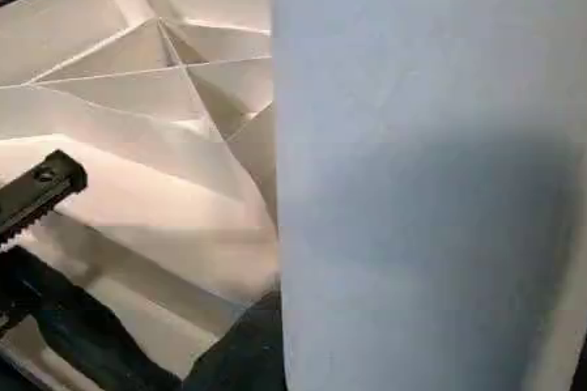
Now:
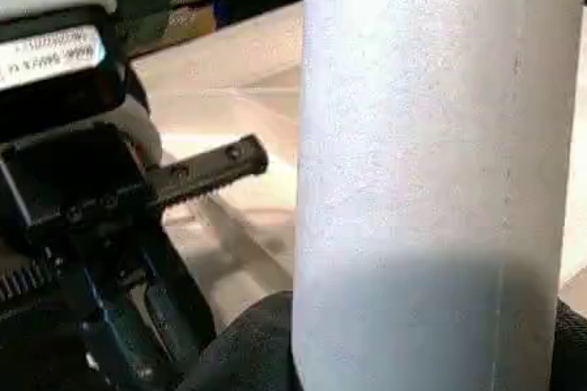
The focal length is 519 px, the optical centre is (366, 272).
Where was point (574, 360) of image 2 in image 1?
on the gripper
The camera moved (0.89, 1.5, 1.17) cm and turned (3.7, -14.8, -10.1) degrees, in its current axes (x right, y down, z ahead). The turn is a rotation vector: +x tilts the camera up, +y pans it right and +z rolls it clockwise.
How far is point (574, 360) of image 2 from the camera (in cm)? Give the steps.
In image 1: it moves with the camera, so can't triangulate
Depth by eye ~ 7.6 cm
